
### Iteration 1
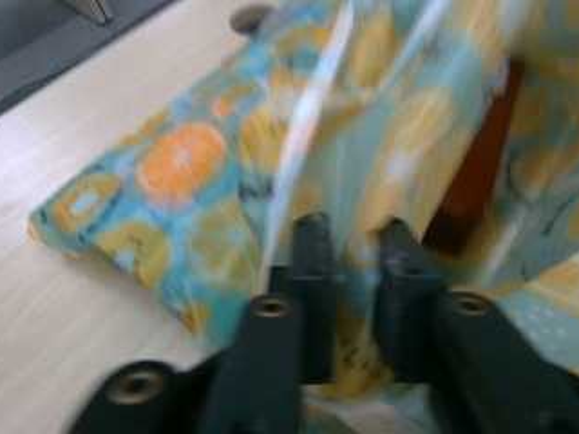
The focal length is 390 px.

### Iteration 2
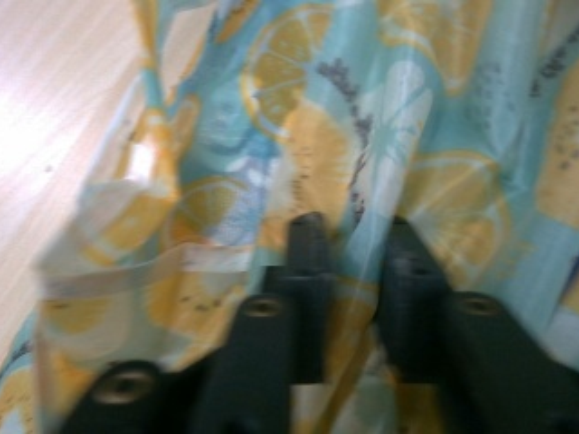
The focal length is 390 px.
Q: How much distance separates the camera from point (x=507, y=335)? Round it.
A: 6cm
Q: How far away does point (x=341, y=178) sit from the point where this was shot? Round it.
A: 13cm
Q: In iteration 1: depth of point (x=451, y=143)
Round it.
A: 11cm
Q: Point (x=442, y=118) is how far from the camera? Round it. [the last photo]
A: 14cm
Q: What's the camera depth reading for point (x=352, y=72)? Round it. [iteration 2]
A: 14cm
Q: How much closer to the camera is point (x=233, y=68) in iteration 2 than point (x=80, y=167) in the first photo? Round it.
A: 12cm
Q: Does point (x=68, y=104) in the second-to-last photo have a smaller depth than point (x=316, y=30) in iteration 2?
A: No
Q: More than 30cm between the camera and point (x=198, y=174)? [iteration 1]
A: No
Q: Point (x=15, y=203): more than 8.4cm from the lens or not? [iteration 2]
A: Yes
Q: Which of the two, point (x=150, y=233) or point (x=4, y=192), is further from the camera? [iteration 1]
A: Point (x=4, y=192)
